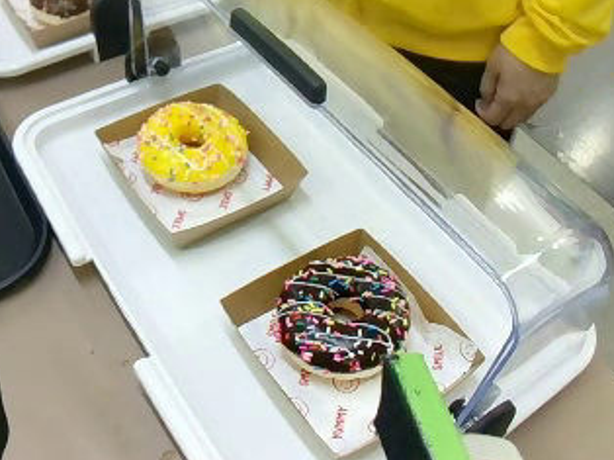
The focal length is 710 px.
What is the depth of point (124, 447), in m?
0.435
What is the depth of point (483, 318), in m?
0.496
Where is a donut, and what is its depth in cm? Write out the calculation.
Position in the image: (341, 312)
Edge pixels: (276, 316), (409, 316)
Size in the image = 409 - 276 = 133 px
True size ~ 9.2 cm
Distance from the camera = focal length * true size / size in the image = 710 * 9.2 / 133 = 49.1 cm
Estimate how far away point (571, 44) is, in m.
0.613
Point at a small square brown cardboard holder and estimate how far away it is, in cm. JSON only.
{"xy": [266, 145], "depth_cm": 60.6}
